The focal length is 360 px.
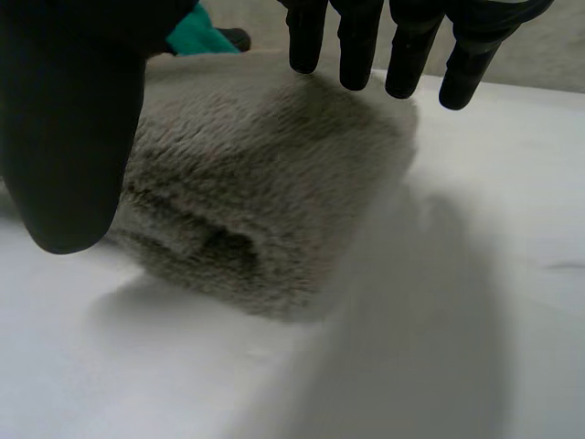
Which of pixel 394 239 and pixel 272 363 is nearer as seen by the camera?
pixel 272 363

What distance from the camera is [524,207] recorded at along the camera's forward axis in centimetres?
18.5

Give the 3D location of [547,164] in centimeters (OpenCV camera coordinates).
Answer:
(17.3, -3.5, 24.0)

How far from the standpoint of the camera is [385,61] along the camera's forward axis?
0.652 meters

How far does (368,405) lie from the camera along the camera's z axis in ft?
0.318

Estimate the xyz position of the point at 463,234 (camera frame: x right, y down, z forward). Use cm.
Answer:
(7.9, 0.8, 16.3)

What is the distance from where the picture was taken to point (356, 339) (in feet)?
0.382

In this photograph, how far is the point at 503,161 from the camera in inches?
9.55

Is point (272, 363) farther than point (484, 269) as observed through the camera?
No

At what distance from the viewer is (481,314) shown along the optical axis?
4.75 inches

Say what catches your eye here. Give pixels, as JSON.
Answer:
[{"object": "towel", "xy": [266, 183]}]

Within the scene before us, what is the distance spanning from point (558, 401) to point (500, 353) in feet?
0.055

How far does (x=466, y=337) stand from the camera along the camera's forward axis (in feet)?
0.370

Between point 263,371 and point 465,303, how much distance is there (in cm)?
7.4

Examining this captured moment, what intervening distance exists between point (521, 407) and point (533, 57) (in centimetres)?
59.7

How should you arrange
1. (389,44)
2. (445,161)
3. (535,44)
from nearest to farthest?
(445,161)
(535,44)
(389,44)

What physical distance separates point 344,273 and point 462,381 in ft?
0.188

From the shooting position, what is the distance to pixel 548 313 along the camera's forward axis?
0.397 feet
